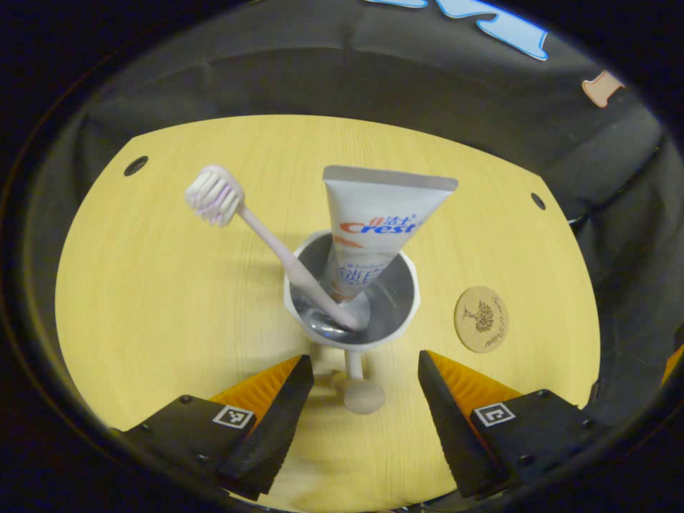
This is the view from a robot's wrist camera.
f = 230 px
<question>camera to pixel (529, 258) distance pls
Reply in plain English.</question>
<answer>About 31.6 centimeters.</answer>
<question>camera to pixel (482, 231) distance pls
Reply in plain English.</question>
<answer>About 31.7 centimeters.</answer>
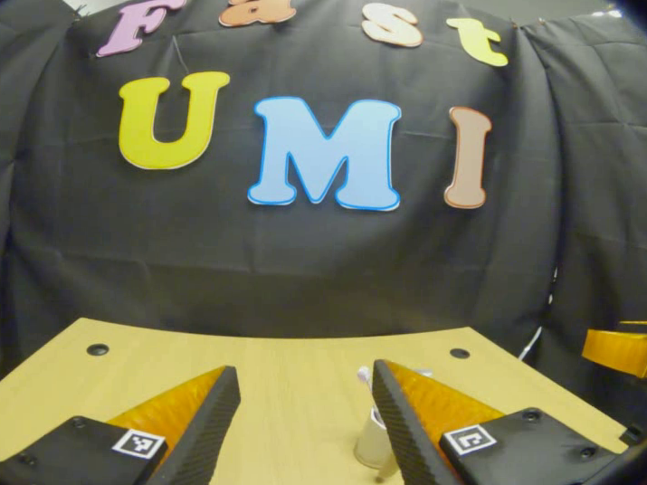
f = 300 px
<question>camera to pixel (167, 145) distance pls
Reply in plain English.</question>
<answer>About 65.0 centimeters.</answer>
<question>camera to pixel (145, 92) distance pls
Reply in plain English.</question>
<answer>About 61.4 centimeters.</answer>
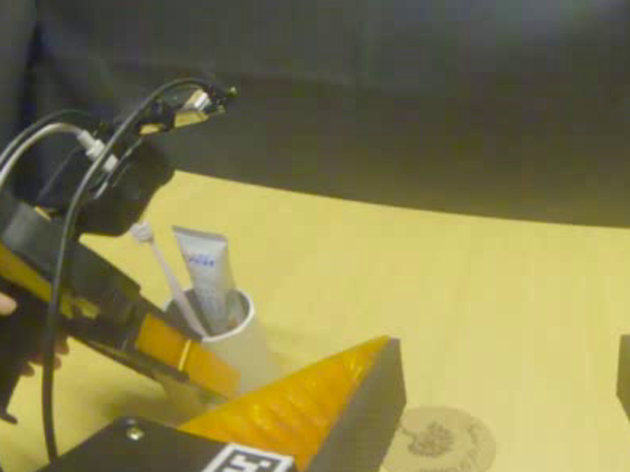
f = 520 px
<question>camera to pixel (603, 192) distance pls
Reply in plain English.</question>
<answer>About 60.4 centimeters.</answer>
<question>camera to pixel (370, 39) distance pls
Reply in plain English.</question>
<answer>About 67.7 centimeters.</answer>
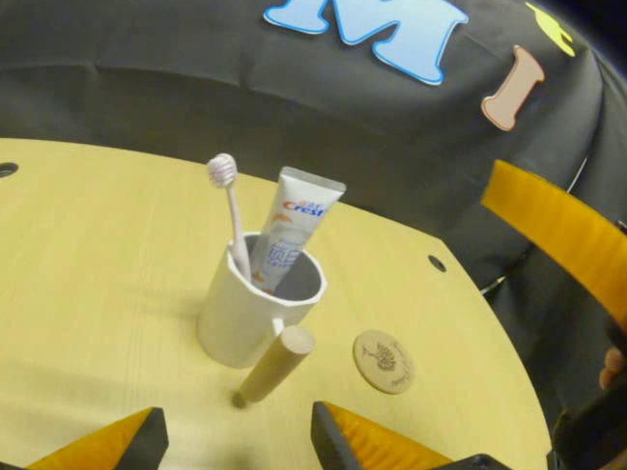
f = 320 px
<question>camera to pixel (31, 373) distance pls
Reply in plain English.</question>
<answer>About 13.7 centimeters.</answer>
<question>camera to pixel (295, 372) distance pls
Reply in plain English.</question>
<answer>About 27.6 centimeters.</answer>
